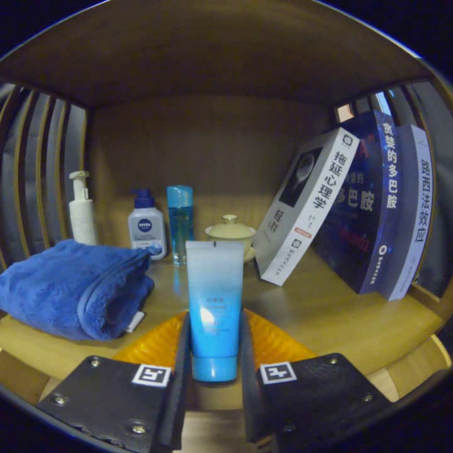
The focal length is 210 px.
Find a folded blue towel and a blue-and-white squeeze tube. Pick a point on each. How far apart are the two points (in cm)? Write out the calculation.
Folded blue towel: at (76, 290), depth ≈ 13.5 cm
Blue-and-white squeeze tube: at (214, 302), depth ≈ 12.5 cm
Gap in the image plane ≈ 11.3 cm
Depth gap = 13.5 − 12.5 = 1.0 cm
Distance = √(gap in the image plane² + depth gap²) = √(11.3² + 1.0²) = 11.3 cm
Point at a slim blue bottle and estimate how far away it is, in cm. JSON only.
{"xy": [180, 220], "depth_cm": 30.7}
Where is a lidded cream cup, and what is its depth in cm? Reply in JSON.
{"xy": [230, 231], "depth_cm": 29.8}
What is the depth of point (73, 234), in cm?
29.5
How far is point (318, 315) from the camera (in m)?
0.18
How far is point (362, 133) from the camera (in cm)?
17.6
